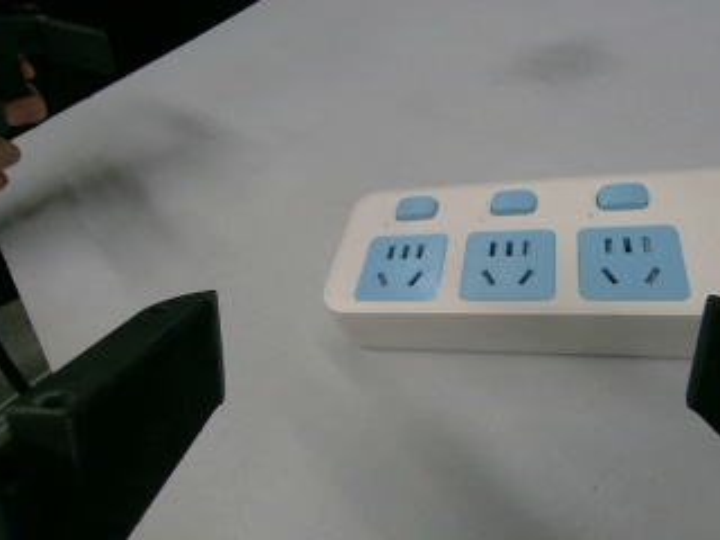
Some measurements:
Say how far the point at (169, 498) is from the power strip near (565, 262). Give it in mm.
179 mm
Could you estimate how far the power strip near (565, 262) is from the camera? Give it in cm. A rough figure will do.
17 cm
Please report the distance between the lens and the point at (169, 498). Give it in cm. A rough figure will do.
20 cm
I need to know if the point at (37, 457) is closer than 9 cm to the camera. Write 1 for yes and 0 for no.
1
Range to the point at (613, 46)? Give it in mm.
296 mm
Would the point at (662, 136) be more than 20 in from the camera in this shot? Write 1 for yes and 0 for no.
0
